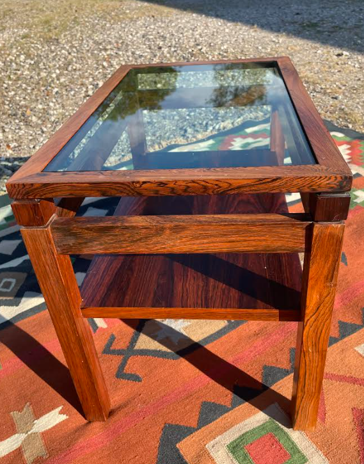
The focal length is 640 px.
Q1. What is the true length of the table apron at (x=180, y=233), not its size in pixels?
a. 303 millimetres
b. 1954 millimetres
c. 564 millimetres
d. 1050 millimetres
A1. a.

Q2. Work out how far the glass table top at (x=190, y=121) is from the table apron at (x=180, y=233).
a. 419 millimetres
b. 225 millimetres
c. 780 millimetres
A2. a.

Q3. which is nearer, the table apron at (x=180, y=233) or the lower wooden shelf at (x=196, y=272)
a. the lower wooden shelf
b. the table apron
A3. b.

